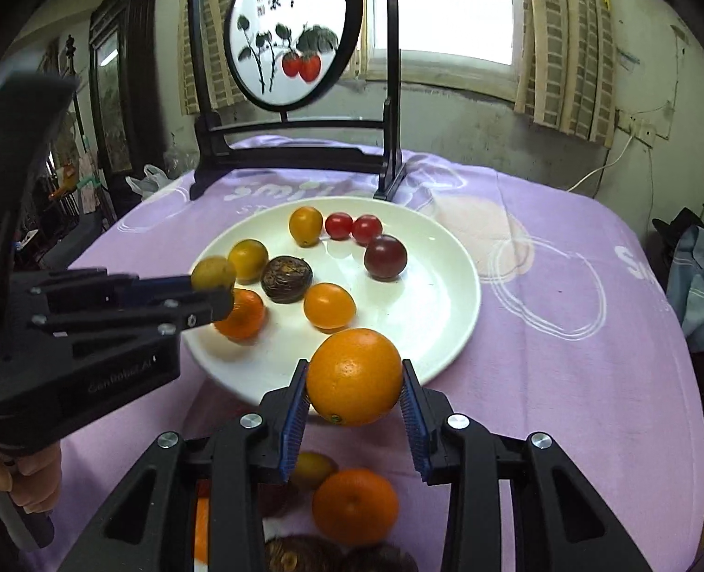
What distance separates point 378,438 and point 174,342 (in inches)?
5.43

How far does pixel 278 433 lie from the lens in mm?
72

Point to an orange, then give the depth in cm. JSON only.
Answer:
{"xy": [354, 376], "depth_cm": 9.6}

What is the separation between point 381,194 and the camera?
356 millimetres

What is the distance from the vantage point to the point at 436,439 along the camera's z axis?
0.069m

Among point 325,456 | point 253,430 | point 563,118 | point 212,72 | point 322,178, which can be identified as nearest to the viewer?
point 253,430

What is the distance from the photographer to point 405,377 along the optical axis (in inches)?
4.11

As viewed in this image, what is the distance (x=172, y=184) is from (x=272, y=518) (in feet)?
1.944

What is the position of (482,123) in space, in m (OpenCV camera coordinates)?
(0.436, -0.551, 0.777)

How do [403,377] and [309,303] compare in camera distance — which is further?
[309,303]

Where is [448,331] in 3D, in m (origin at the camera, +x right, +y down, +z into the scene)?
(0.071, 0.033, 0.202)

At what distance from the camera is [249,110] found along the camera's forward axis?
100.3cm

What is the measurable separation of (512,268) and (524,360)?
4.33 inches

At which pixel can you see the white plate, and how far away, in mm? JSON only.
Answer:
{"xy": [452, 276], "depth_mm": 246}

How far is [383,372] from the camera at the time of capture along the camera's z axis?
0.323ft

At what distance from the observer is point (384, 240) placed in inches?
9.78

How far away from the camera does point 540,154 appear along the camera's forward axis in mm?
753

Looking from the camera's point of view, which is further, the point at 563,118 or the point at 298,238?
the point at 563,118

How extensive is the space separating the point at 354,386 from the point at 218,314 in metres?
0.092
